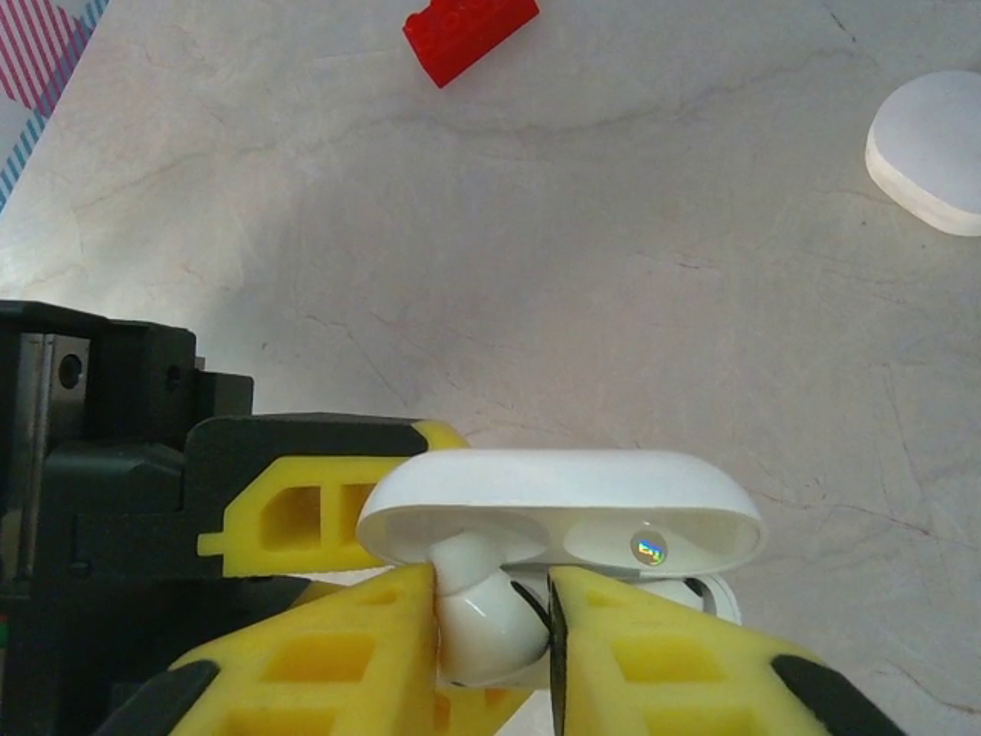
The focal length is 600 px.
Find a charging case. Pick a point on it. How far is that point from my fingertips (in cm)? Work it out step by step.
Where the fingertips would meet: at (492, 597), depth: about 9.3 cm
Charging case: at (659, 522), depth: about 8.6 cm
Forward = object depth - fingertip depth = 8.6 - 9.3 = -0.7 cm
Right of the fingertips: about 2.4 cm
Down from the fingertips: about -1.3 cm
Straight-line distance = sqrt(forward^2 + right^2 + down^2) = sqrt((-0.7)^2 + 2.4^2 + (-1.3)^2) = 2.8 cm
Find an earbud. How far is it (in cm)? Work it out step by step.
Pixel: (492, 627)
Opposite edges: (481, 533), (497, 681)
Size in the image = sqrt((497 - 481)^2 + (681 - 533)^2) = 149 px
Physical size: about 2.1 cm
Distance = focal length * physical size / size in the image = 600 * 2.1 / 149 = 8.5 cm
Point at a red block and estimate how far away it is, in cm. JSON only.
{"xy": [454, 31], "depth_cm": 29.9}
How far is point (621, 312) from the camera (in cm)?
25.8
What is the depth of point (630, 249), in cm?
26.1
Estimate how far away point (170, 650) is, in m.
0.106
